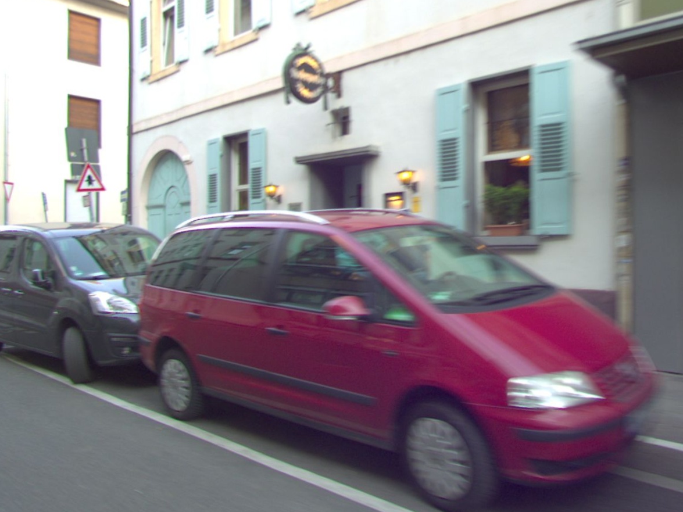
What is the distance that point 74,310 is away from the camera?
6474mm

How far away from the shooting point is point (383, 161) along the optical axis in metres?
8.45

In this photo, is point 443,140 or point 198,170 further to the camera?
point 198,170

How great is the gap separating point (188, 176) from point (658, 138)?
9.52 metres

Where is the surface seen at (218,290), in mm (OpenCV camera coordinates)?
(-931, 254, 4597)

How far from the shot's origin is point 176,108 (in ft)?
42.3

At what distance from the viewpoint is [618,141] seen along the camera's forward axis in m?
5.90

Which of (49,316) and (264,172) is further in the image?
(264,172)

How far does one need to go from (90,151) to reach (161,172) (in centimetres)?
1372

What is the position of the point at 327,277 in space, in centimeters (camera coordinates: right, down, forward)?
(-10, 17, 468)

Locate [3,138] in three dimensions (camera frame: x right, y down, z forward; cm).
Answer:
(-1281, -440, 2362)

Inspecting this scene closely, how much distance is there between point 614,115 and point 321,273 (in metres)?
3.74

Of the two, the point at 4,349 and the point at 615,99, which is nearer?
the point at 615,99

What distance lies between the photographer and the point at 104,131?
26125 mm

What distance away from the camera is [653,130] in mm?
5571

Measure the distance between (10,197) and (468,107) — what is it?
63.6 feet

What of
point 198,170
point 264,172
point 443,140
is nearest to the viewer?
point 443,140

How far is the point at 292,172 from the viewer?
10.0 meters

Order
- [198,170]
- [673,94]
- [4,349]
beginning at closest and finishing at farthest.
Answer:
[673,94] → [4,349] → [198,170]

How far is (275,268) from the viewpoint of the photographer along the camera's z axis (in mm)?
4176

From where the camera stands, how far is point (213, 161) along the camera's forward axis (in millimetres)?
11684

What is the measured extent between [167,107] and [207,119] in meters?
1.82

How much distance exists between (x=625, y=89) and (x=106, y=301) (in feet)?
19.7
